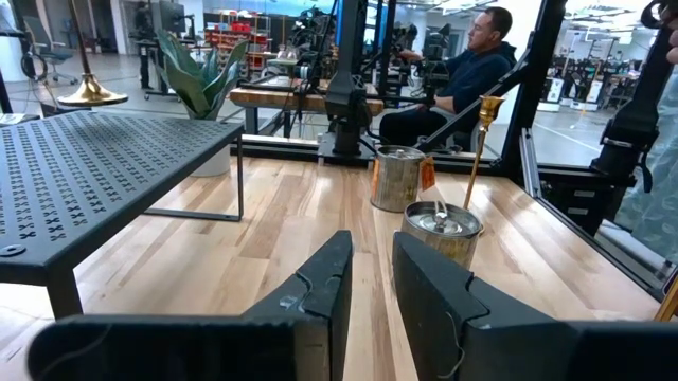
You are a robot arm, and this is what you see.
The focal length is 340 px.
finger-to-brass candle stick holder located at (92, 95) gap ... 436 mm
